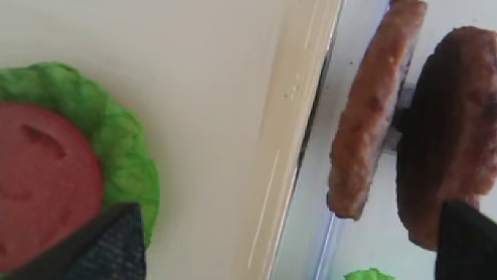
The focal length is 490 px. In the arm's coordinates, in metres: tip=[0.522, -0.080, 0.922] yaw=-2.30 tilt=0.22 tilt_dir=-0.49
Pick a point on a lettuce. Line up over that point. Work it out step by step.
Lettuce: at (52, 86)
Going straight down, the gripper lands at: (301, 139)
Offset right in the picture: about -0.117 m
Offset up in the picture: about 0.027 m
Picture right, in the arm's axes = (cos(yaw), sin(yaw)) = (cos(-2.30), sin(-2.30)) = (-0.666, -0.746)
Picture up, in the arm's axes = (-sin(yaw), cos(yaw)) = (0.746, -0.666)
Move = offset right * picture right + offset up * picture up = -0.117 * (-0.666, -0.746) + 0.027 * (0.746, -0.666) = (0.098, 0.069) m
Target = tip + move = (0.522, -0.080) + (0.098, 0.069) = (0.620, -0.011) m
Length of the move = sqrt(0.098^2 + 0.069^2) = 0.120 m
Lined up before moving (within 0.02 m)? 0.120 >= 0.02, so no
